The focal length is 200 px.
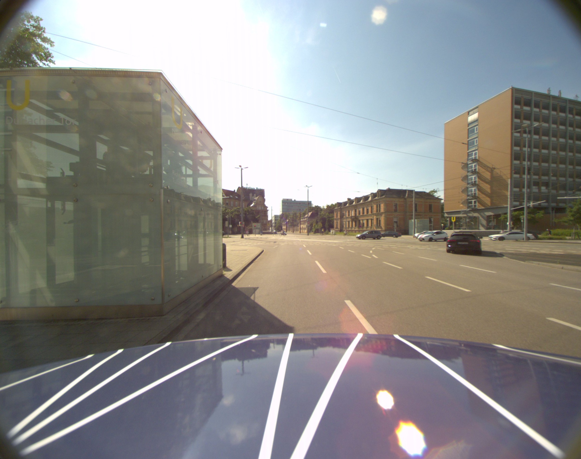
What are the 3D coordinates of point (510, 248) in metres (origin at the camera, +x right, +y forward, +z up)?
(19.64, 18.28, -1.46)

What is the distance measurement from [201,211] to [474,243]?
15237 millimetres

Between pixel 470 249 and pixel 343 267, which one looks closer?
pixel 343 267

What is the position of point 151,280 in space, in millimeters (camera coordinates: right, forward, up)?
(-2314, 3367, -800)

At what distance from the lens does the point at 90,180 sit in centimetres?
332

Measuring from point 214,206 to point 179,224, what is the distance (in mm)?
2109

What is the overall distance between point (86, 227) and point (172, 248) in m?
1.28

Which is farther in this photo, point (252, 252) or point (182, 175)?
point (252, 252)

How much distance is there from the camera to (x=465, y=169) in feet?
204

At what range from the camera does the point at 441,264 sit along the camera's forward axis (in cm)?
979

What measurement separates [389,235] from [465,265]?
120ft

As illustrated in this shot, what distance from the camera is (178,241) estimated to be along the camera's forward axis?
403cm

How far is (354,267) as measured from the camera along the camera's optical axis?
8848 millimetres

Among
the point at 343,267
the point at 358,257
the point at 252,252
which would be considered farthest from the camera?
the point at 252,252

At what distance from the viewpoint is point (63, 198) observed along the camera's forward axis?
3.31m

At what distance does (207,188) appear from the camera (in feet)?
18.6

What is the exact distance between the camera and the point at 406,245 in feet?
69.0

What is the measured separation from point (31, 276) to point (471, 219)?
80.7 meters

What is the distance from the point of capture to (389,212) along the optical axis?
194 feet

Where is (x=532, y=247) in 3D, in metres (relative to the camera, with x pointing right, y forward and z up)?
(21.41, 18.10, -1.44)

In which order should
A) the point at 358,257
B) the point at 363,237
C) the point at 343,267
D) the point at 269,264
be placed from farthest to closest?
the point at 363,237 → the point at 358,257 → the point at 269,264 → the point at 343,267

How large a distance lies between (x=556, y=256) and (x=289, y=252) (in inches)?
667

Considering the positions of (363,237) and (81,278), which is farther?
(363,237)
